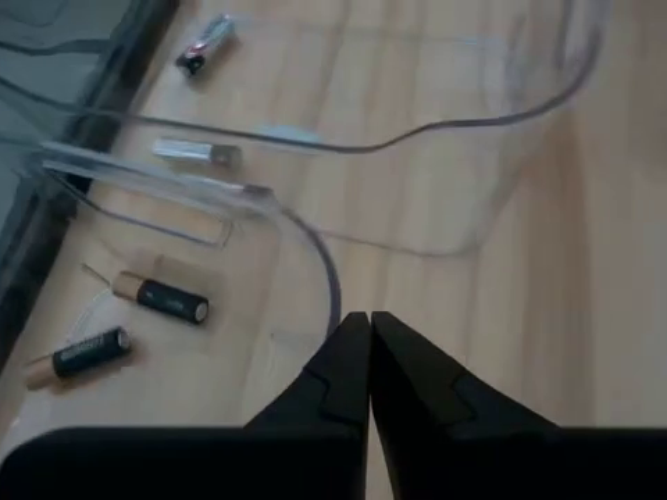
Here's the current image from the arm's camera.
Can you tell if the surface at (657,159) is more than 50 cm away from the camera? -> No
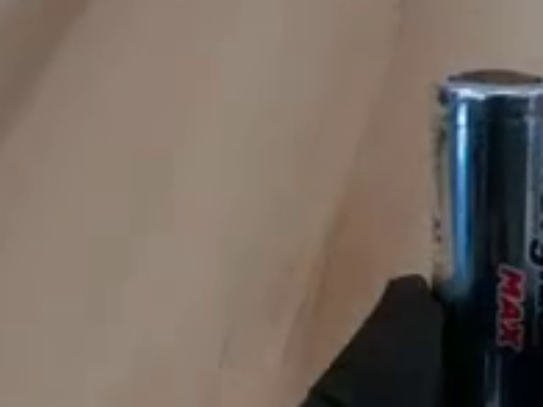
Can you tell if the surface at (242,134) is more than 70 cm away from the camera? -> No
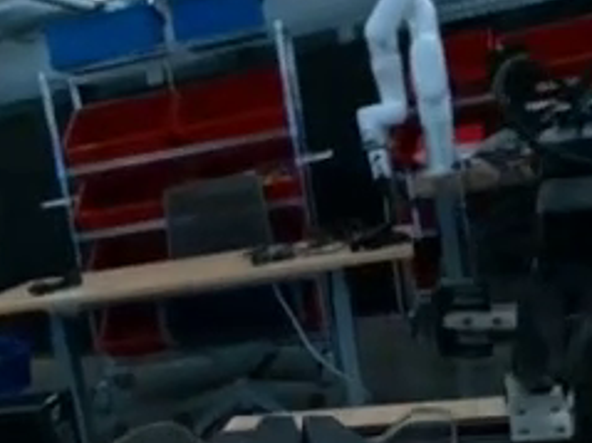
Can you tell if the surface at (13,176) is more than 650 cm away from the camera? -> No
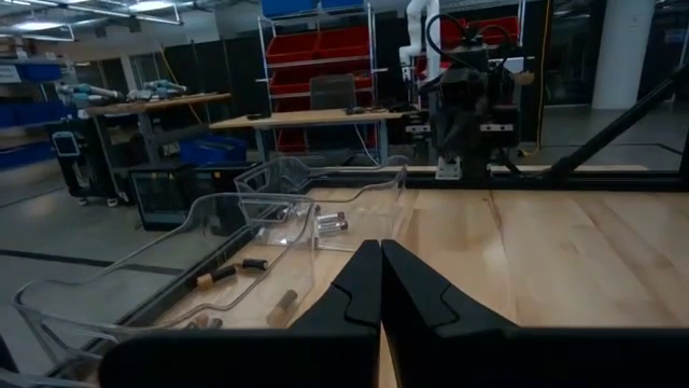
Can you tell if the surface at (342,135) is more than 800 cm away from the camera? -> No
